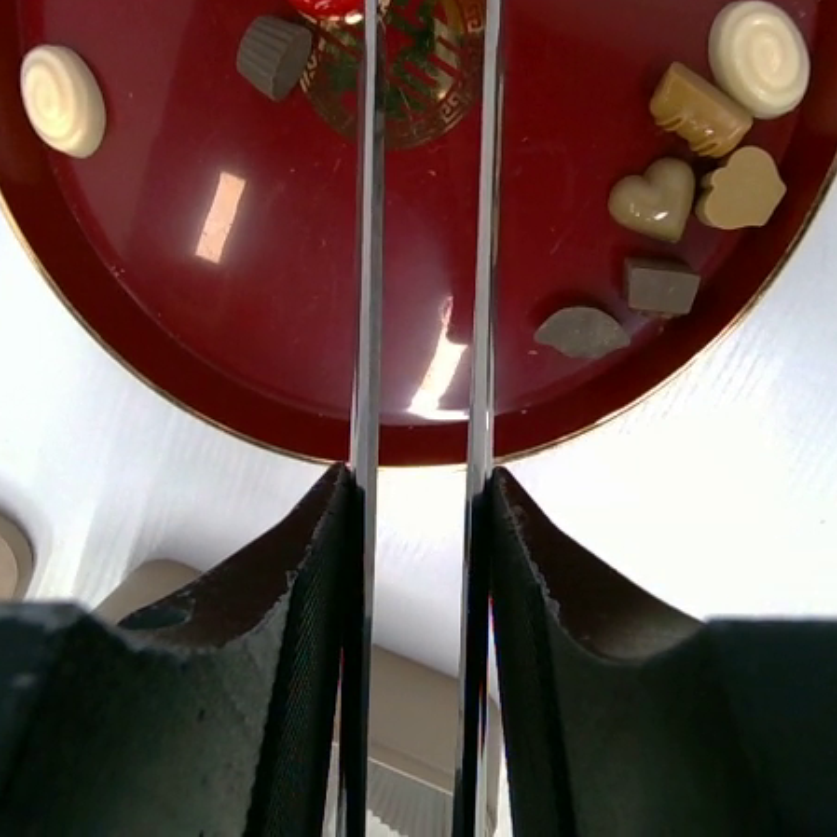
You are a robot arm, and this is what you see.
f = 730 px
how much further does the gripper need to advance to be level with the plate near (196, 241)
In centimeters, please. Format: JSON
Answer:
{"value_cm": 14.0}
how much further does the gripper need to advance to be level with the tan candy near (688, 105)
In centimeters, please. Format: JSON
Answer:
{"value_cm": 13.3}
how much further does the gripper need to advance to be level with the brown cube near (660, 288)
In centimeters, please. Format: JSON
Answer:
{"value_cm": 10.0}
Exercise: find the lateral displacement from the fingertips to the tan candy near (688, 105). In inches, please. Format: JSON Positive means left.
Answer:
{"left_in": -3.2}
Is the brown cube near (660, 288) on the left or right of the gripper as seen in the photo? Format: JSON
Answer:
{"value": "right"}
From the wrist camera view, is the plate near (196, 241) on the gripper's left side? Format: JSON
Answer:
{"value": true}
